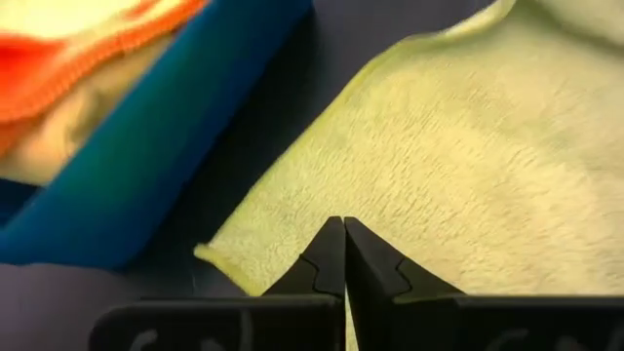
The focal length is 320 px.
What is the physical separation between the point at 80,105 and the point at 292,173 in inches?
3.90

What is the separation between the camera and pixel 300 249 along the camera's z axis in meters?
0.153

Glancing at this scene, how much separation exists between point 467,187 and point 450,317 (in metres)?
0.131

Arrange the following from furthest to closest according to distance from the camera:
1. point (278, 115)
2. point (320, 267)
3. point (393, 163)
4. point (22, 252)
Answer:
1. point (278, 115)
2. point (393, 163)
3. point (22, 252)
4. point (320, 267)

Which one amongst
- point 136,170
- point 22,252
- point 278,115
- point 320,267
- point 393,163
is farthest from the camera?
point 278,115

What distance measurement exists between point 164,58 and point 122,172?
52 mm

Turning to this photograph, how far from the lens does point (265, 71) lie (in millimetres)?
215

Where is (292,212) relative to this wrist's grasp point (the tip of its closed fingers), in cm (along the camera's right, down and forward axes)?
(-2.2, -0.2, 5.3)

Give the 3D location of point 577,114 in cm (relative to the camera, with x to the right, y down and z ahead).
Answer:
(13.8, -3.4, 16.4)

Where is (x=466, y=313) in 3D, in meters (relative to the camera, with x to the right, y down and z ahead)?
(0.017, 0.015, 0.035)

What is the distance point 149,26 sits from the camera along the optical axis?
141 millimetres

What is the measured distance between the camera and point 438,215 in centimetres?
15.0

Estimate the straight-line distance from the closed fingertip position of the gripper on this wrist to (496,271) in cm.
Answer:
7.6

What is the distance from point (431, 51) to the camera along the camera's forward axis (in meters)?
0.200

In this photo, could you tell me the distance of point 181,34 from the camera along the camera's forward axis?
0.454 ft

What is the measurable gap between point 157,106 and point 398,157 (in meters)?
0.120

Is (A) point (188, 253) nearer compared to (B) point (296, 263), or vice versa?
(B) point (296, 263)

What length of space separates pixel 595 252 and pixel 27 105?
24.1cm

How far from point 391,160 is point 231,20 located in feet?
0.365

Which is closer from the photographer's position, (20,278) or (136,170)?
(136,170)

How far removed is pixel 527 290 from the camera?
0.130 meters

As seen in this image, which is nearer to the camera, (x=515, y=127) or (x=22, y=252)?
(x=22, y=252)

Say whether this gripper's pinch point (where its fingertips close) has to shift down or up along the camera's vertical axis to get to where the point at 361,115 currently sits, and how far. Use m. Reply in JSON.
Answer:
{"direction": "up", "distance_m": 0.056}

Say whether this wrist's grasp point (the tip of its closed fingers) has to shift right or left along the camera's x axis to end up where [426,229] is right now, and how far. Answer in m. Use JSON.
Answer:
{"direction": "right", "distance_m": 0.043}

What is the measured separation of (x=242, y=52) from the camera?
18.2 cm

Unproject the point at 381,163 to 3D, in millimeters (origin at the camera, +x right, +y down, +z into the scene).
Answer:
(36, -8, 168)

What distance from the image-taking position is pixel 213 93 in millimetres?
173
